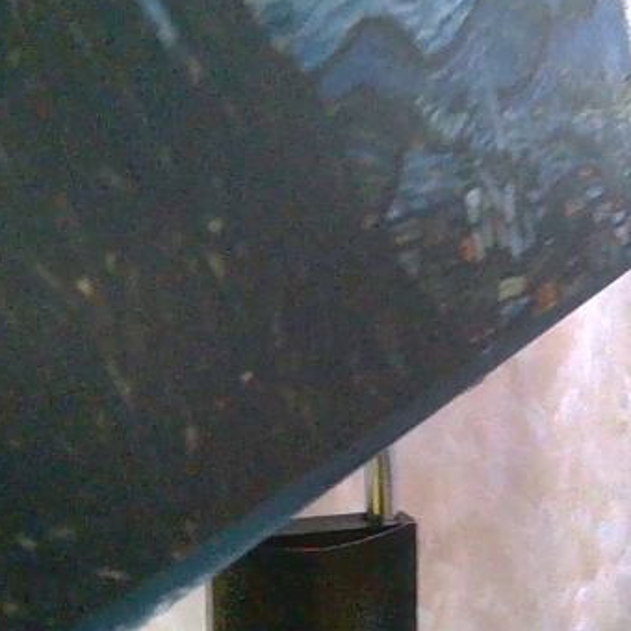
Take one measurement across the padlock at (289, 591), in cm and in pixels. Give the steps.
True span ~ 3.2 cm
Endpoints: (210, 591), (416, 591)
Span in the image = 416 - 210 = 206 px
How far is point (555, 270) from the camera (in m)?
0.10
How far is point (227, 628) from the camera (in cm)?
10.3
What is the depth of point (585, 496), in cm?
31.4
